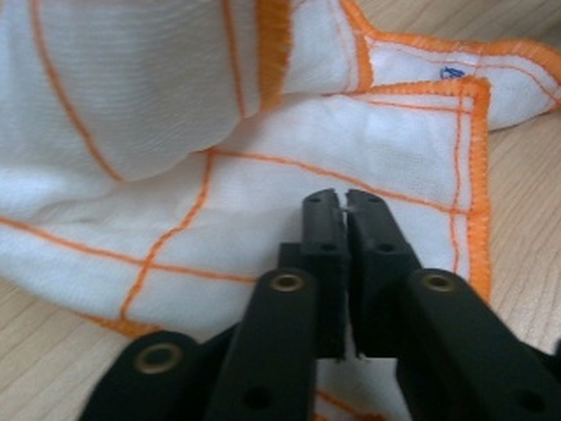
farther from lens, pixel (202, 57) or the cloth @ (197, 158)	cloth @ (197, 158)
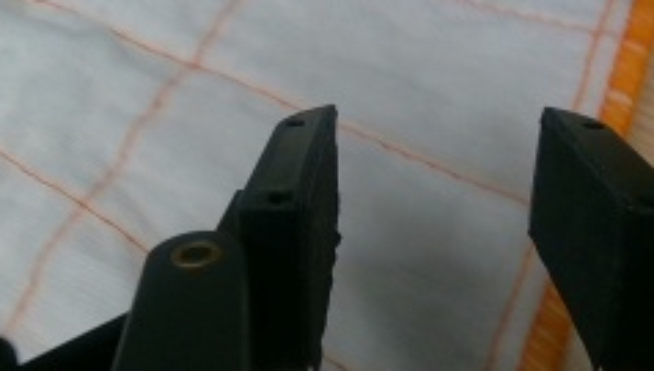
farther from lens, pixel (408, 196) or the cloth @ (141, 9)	cloth @ (141, 9)
